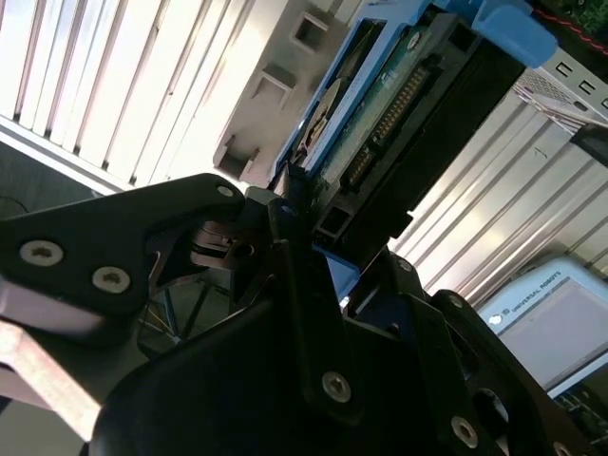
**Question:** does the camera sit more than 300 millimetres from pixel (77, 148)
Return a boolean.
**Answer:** true

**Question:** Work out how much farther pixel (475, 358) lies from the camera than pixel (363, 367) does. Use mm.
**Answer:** 24 millimetres

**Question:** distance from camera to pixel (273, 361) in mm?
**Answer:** 74 millimetres

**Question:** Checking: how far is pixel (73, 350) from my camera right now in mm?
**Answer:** 66 millimetres

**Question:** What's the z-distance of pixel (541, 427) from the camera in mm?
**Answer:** 87 millimetres

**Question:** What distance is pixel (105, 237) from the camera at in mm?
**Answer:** 78 millimetres

